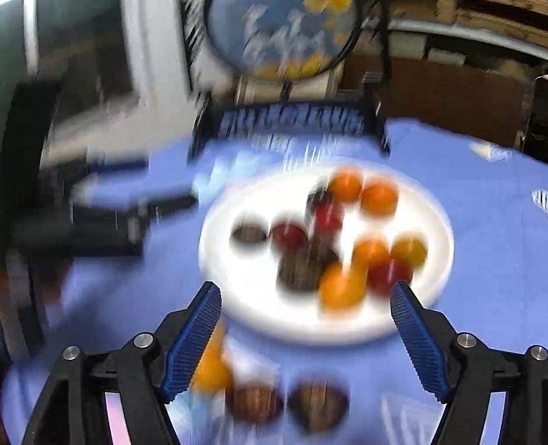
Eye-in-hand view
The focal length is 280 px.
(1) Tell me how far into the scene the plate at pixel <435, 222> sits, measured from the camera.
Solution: ~25.5cm
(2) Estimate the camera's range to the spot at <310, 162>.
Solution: ~45.8cm
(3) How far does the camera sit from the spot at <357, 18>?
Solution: ~37.6cm
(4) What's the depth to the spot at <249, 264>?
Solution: ~27.4cm
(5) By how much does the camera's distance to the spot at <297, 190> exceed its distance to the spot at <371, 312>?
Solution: ~15.3cm
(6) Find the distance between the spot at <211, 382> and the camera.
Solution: ~16.0cm
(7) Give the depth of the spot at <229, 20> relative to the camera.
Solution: ~41.5cm
